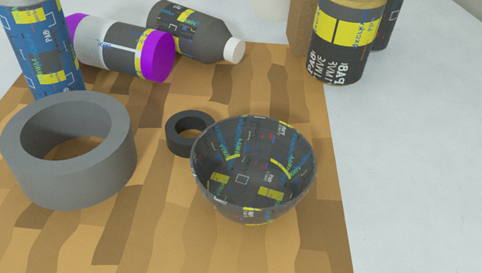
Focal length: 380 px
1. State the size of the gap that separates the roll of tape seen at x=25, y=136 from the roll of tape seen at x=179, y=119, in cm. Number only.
3
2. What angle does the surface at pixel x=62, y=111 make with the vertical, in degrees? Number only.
0
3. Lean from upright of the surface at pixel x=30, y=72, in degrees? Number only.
0
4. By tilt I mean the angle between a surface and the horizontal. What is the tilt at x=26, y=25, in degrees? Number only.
90
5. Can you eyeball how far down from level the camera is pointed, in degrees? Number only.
45
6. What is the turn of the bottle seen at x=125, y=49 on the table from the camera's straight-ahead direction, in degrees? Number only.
74
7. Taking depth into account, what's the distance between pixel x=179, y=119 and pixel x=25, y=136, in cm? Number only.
14
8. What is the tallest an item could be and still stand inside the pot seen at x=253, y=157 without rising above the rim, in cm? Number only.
4
